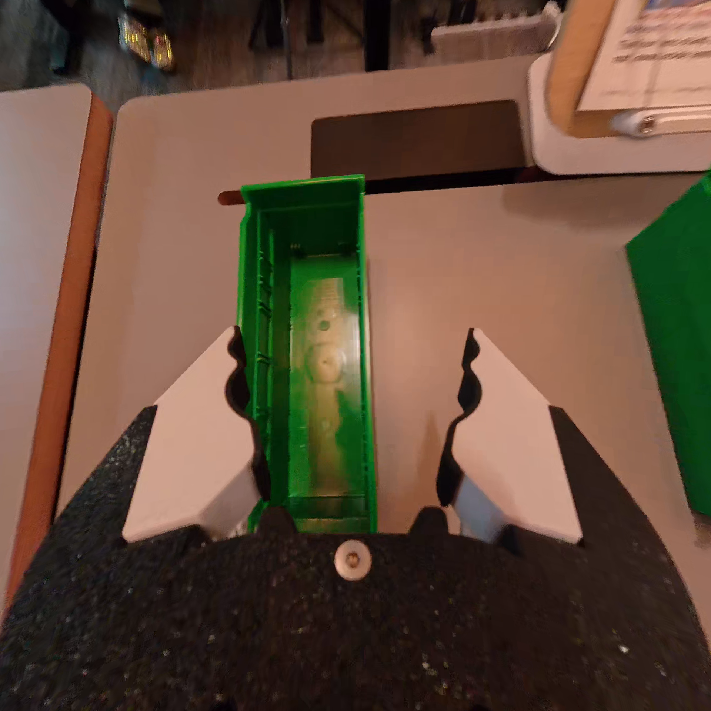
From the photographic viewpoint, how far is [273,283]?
11.61 inches

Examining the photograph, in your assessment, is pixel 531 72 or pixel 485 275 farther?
pixel 531 72

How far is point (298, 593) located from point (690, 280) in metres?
0.370

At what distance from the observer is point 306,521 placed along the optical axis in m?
0.251

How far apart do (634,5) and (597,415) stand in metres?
0.307

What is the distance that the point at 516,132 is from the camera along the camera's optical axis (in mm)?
356

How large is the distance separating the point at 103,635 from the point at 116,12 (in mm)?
2511

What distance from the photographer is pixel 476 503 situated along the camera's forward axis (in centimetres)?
6.6

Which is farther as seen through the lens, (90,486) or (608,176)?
(608,176)

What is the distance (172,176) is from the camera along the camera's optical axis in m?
0.386

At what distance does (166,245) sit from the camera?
36.8cm

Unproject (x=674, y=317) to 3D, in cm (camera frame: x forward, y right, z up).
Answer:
(26.8, 28.7, 3.4)

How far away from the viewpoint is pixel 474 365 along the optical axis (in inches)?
4.06

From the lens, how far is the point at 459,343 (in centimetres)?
31.7

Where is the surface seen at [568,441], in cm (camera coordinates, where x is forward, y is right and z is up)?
(7.6, 5.4, -2.2)

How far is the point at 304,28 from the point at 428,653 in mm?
2020

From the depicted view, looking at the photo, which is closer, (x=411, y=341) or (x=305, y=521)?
(x=305, y=521)

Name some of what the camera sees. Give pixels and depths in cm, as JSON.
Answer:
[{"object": "bin", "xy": [307, 346], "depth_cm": 32.9}]
